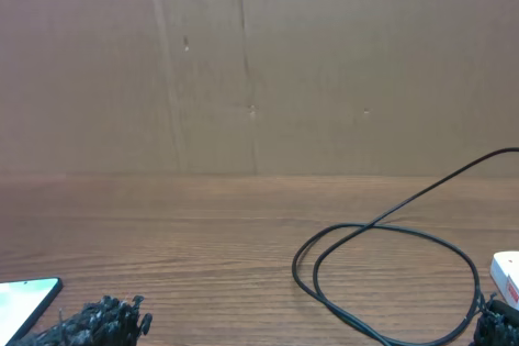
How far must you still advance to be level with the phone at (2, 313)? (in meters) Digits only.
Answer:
0.180
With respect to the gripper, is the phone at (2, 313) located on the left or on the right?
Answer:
left
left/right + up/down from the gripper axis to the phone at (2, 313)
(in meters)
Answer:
left by 0.290, then down by 0.175
